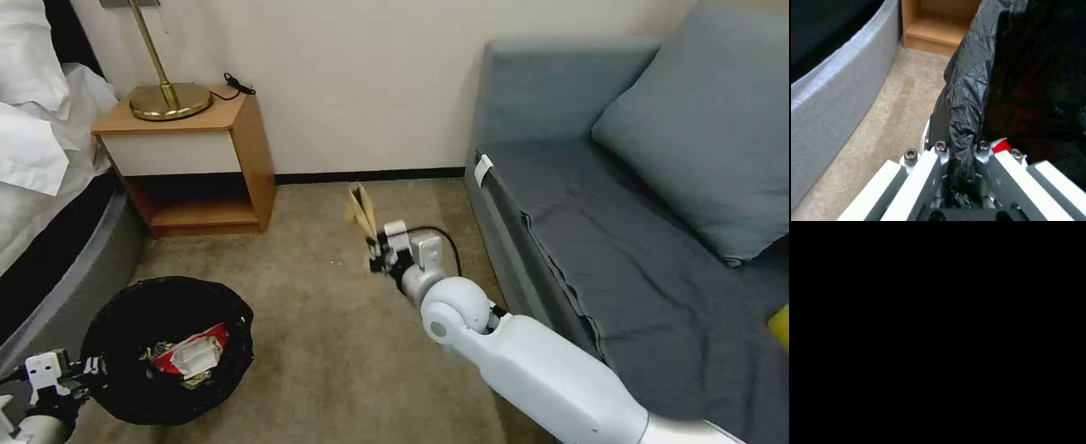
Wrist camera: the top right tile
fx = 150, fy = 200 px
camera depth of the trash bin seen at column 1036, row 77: 0.200 m
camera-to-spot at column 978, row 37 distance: 0.132 m
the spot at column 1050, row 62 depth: 0.186 m
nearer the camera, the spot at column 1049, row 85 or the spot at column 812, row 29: The spot at column 1049, row 85
